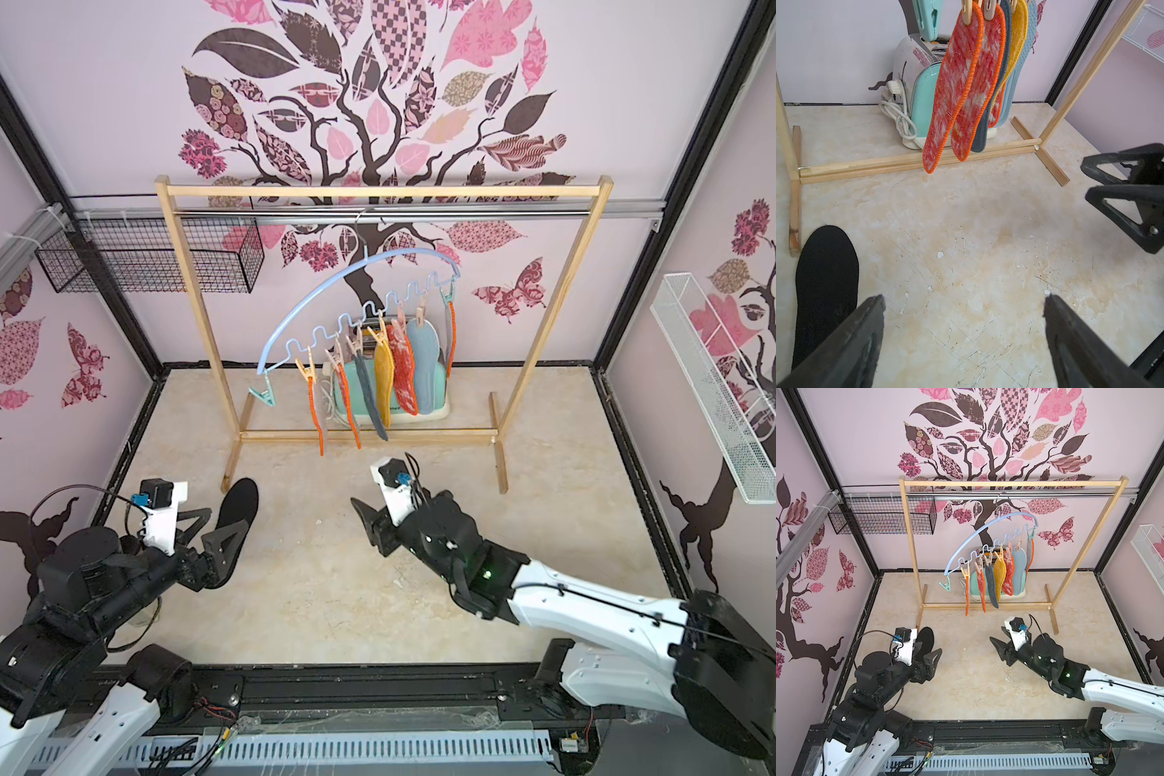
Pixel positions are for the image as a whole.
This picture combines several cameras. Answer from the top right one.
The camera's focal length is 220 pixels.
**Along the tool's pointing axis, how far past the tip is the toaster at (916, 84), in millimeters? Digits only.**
402

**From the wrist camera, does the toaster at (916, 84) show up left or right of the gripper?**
left

